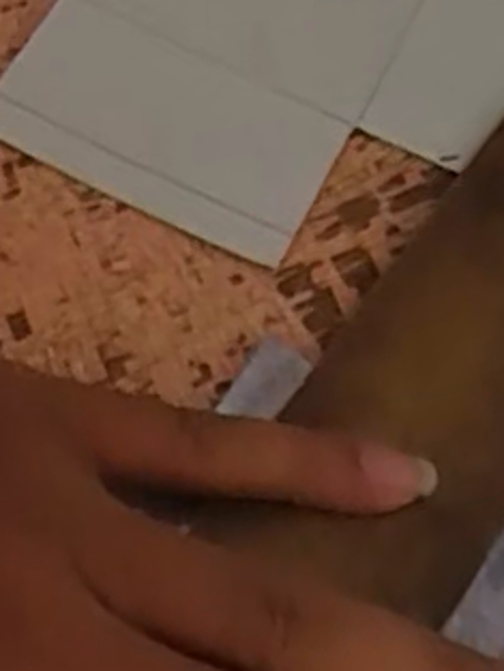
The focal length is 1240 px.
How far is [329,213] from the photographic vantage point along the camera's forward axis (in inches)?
11.18

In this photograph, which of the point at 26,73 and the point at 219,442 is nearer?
the point at 219,442

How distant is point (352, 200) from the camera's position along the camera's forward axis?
287mm

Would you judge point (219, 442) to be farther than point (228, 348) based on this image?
No

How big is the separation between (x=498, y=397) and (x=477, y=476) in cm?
1.7

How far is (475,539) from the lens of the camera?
0.251 meters

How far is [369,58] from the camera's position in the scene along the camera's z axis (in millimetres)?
298

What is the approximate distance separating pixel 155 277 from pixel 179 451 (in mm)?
51

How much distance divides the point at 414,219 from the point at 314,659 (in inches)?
4.20

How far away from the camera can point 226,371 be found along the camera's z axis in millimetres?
265

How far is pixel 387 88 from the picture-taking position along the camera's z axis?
11.65 inches

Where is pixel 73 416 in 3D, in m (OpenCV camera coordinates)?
(-0.033, 0.015, 0.230)

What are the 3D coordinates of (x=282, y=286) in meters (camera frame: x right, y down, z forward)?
(0.007, -0.011, 0.275)

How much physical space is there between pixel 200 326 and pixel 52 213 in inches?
1.68

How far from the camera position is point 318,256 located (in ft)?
0.915

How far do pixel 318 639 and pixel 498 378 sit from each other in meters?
0.068

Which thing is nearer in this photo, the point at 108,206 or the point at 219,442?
the point at 219,442

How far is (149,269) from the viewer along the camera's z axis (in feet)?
0.893

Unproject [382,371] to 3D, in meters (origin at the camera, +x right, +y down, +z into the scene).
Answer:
(0.026, 0.007, 0.260)

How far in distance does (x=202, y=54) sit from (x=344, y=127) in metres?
0.038

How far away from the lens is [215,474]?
0.236 metres
